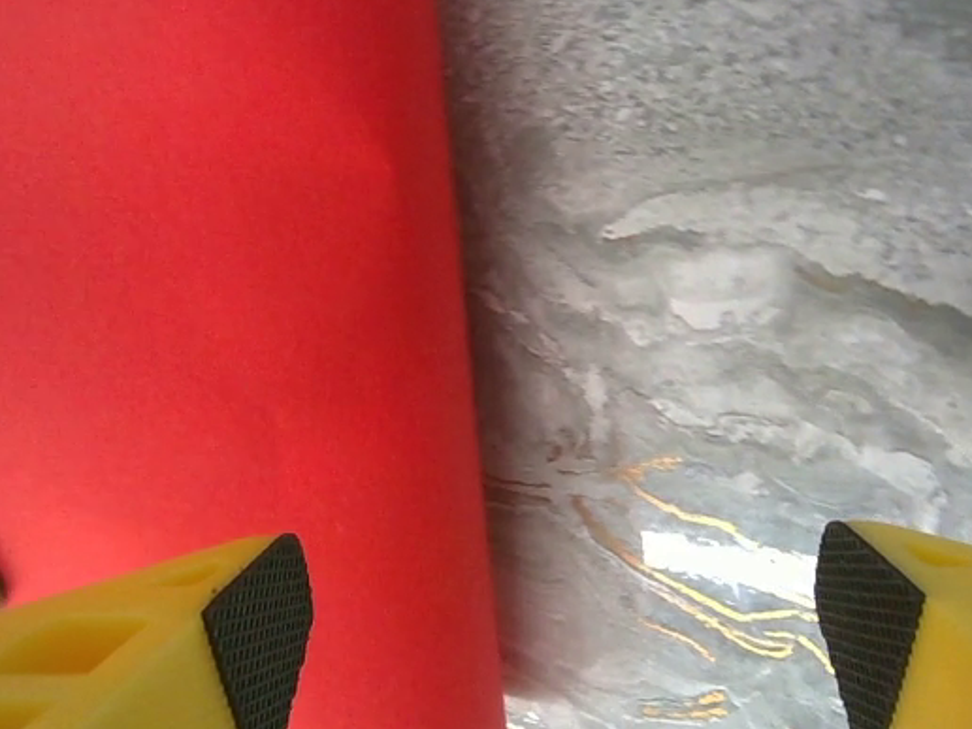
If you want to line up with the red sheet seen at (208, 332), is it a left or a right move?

left

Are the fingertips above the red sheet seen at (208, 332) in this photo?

no

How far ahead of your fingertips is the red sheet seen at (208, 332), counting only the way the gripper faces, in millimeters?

36 mm

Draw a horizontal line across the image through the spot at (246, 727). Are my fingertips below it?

no

